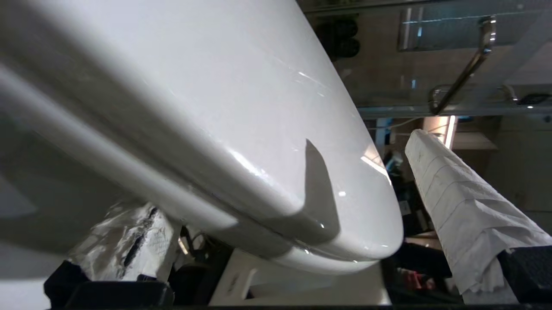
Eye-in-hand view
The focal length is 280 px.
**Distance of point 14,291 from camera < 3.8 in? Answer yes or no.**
No.

